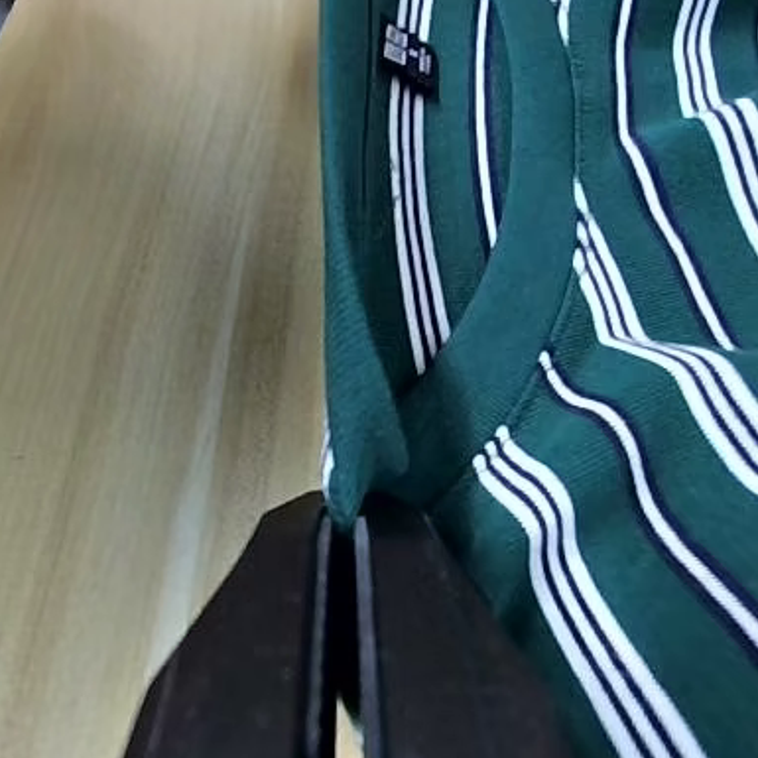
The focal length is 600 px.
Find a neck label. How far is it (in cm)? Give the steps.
Location: (410, 50)
Opposite edges: (380, 39), (435, 76)
Size in the image = sqrt((435 - 380)**2 + (76 - 39)**2) = 66 px
True size ~ 1.6 cm
Depth = focal length * true size / size in the image = 600 * 1.6 / 66 = 14.5 cm
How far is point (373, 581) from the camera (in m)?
0.071
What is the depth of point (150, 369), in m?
0.147
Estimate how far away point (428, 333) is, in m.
0.124
